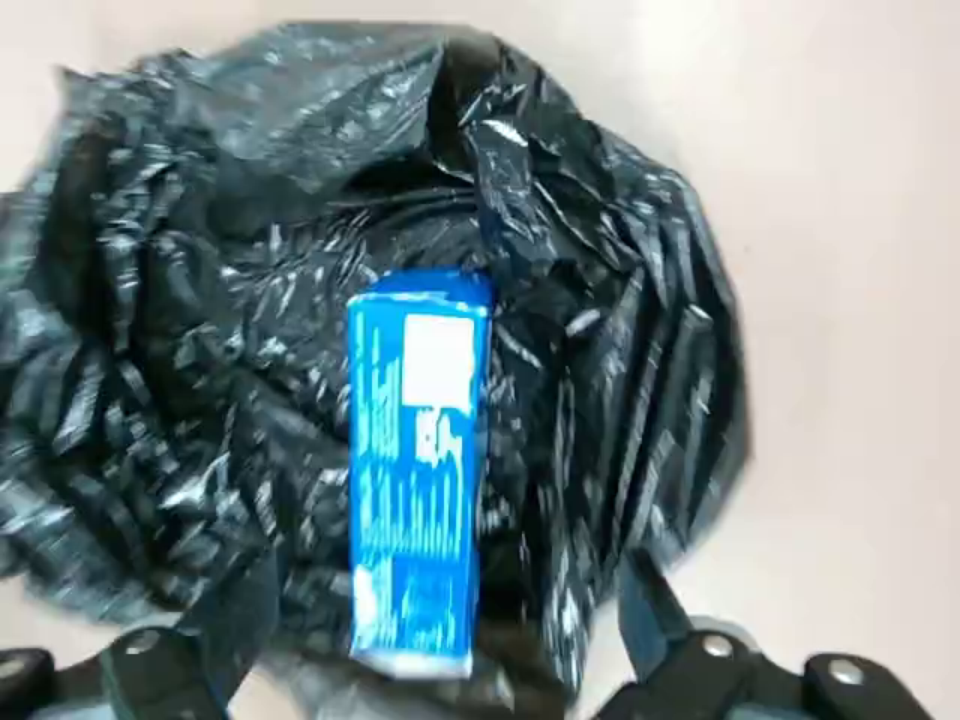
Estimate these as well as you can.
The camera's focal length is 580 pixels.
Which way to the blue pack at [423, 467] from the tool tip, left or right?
left
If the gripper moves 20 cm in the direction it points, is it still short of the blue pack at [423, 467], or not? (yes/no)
no
